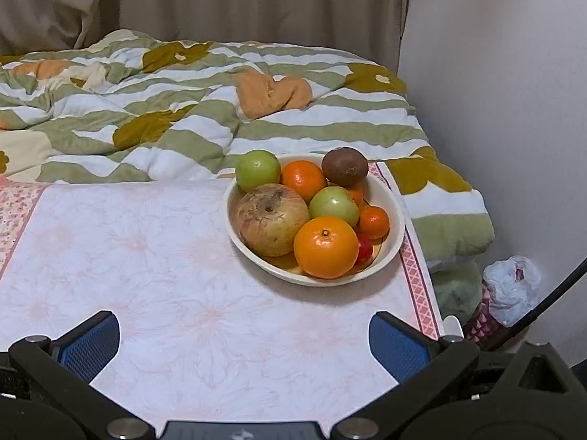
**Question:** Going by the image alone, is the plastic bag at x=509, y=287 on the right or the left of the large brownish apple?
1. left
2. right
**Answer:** 2

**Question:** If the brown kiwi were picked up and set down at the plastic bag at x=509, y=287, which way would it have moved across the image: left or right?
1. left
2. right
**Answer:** 2

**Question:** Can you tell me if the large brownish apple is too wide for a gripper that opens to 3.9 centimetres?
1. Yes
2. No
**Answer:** 1

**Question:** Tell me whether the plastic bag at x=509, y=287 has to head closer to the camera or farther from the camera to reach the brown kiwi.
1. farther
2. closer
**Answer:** 2

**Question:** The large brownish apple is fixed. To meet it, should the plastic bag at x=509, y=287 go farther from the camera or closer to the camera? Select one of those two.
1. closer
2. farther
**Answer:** 1

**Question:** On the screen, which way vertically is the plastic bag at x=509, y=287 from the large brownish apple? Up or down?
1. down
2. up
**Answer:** 1

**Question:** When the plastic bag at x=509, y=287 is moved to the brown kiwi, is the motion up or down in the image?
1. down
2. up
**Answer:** 2

